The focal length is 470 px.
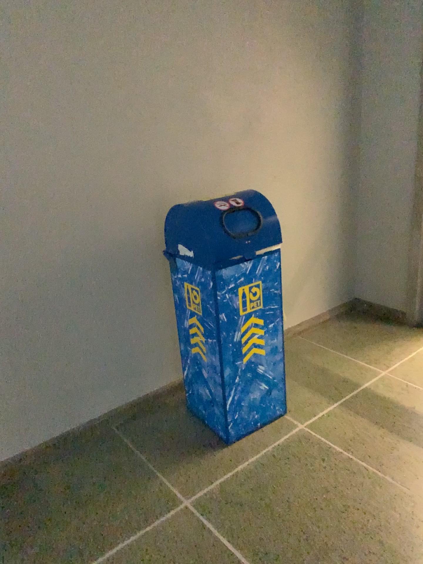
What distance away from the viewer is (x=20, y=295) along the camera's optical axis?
1.95 m

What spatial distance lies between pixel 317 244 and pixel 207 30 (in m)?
1.45

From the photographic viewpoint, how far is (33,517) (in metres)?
1.84

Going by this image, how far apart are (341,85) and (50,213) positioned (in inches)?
76.9

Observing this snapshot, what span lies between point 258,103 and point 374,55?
888mm

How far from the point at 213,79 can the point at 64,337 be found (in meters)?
1.42

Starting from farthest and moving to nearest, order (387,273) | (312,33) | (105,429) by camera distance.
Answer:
1. (387,273)
2. (312,33)
3. (105,429)

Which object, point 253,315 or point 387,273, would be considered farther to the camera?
point 387,273

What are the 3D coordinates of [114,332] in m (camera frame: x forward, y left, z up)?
(2.28, 0.47, -0.28)

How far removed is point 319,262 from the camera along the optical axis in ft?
10.2

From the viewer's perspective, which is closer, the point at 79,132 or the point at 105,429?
the point at 79,132

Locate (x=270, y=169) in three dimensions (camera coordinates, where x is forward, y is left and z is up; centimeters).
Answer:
(267, -34, 60)

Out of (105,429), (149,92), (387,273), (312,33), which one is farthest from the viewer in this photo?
(387,273)

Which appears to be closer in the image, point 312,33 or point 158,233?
point 158,233

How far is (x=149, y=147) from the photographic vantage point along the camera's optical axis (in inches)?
85.5

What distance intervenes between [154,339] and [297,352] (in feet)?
3.10

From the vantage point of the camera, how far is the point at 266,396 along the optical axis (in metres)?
2.18

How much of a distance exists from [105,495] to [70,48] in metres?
1.80

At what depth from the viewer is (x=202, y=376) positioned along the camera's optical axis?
84.6 inches

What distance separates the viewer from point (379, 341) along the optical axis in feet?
9.66

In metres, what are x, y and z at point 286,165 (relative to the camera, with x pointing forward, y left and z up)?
(2.73, -0.44, 0.64)

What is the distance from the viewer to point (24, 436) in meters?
2.10

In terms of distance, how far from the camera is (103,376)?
230 centimetres
